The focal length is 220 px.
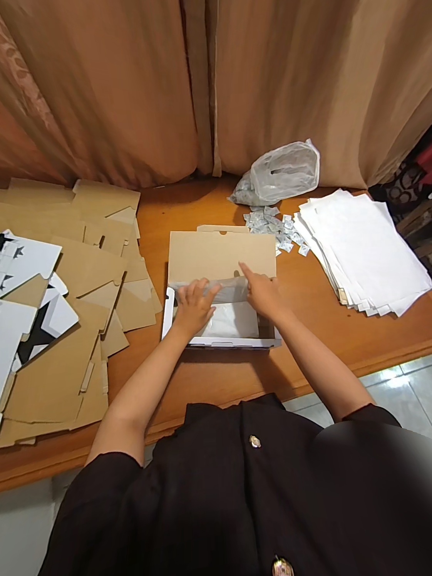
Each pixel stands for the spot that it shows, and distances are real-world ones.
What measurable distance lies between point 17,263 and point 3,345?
0.176 metres

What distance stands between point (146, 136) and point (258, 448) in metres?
0.719

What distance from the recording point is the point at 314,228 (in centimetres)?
71.3

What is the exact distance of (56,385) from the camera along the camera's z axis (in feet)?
1.498

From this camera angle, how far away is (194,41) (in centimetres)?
41.5

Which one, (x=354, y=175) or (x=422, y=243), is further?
(x=422, y=243)

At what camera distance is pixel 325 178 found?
0.700m

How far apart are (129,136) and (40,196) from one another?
31.9 centimetres

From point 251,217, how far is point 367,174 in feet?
1.520

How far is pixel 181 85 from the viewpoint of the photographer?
0.489m

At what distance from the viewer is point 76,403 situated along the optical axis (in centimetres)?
47.2

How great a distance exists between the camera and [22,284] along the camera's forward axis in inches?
18.47

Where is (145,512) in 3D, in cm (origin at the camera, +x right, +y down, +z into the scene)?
(-6.3, 20.1, 19.4)

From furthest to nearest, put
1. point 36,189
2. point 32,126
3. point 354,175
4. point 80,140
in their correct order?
point 354,175 > point 36,189 > point 80,140 > point 32,126

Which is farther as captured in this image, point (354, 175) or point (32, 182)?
point (354, 175)

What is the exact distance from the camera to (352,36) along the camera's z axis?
40.7cm

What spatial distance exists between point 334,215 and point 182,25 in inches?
24.01

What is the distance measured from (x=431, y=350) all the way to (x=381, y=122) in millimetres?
664

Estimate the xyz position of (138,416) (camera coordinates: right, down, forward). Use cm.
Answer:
(-12.1, 20.0, 33.7)

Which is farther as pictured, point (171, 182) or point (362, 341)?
point (171, 182)

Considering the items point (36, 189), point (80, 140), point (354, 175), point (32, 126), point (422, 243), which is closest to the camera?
point (32, 126)

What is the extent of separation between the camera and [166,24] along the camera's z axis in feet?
1.299

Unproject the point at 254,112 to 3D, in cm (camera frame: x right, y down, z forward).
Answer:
(10.4, -47.3, 58.3)
